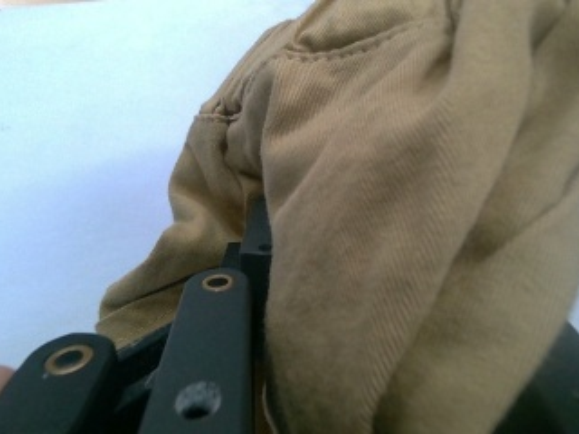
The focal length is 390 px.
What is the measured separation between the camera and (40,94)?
0.22m

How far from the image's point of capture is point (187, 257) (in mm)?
116

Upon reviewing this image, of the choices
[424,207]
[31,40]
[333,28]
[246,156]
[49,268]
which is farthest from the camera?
[31,40]

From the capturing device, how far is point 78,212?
0.18 metres

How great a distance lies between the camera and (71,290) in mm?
156

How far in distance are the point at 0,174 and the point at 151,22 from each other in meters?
0.17

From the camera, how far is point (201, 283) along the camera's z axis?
0.08m

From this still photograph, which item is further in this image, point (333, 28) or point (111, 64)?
point (111, 64)

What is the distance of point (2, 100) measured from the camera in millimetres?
208

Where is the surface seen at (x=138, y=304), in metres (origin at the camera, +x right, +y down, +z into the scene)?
(-0.049, 0.028, 0.128)

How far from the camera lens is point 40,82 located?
0.735 ft

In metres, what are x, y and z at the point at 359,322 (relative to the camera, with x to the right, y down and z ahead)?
(0.011, 0.017, 0.061)

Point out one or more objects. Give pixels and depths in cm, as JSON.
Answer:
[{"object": "tan cloth", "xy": [418, 181], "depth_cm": 5.9}]

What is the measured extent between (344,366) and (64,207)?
0.16 m

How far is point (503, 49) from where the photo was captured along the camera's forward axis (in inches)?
2.35

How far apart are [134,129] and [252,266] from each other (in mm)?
161

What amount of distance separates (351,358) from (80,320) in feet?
0.42

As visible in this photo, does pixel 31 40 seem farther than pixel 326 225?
Yes
